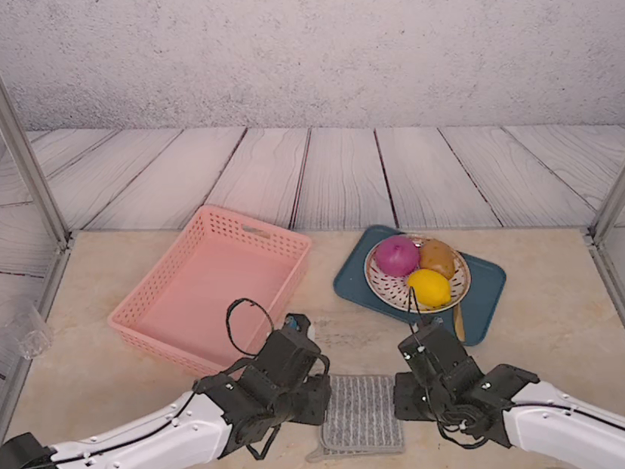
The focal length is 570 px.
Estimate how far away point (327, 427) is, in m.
0.925
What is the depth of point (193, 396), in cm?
58.1
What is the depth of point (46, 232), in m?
1.240
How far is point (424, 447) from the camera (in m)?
0.922
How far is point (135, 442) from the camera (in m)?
0.512
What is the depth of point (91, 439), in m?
0.501
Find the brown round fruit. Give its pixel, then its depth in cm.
(432, 253), 112.5 cm
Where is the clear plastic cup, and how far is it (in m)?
(21, 322), 1.048 m
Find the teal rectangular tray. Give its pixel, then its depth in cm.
(352, 282), 114.3 cm
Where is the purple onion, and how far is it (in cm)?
(395, 256), 110.9 cm
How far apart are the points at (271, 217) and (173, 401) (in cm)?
71.9
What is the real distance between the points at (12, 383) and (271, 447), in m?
0.587
